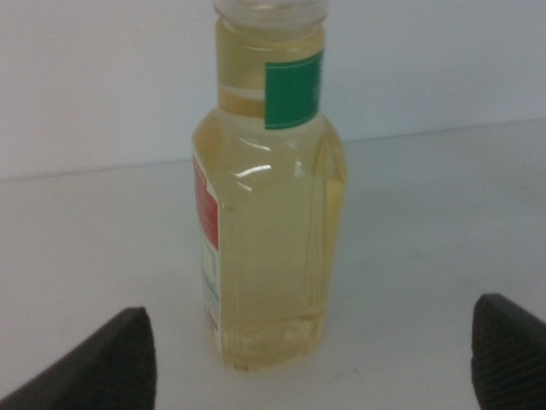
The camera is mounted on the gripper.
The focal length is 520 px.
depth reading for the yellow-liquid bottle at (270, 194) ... 20.7 cm
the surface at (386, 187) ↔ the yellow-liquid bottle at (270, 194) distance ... 22.6 cm
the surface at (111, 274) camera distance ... 34.0 cm
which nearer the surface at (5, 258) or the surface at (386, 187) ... the surface at (5, 258)
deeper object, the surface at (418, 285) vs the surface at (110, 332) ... the surface at (418, 285)
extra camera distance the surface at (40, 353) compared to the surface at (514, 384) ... 20.1 cm
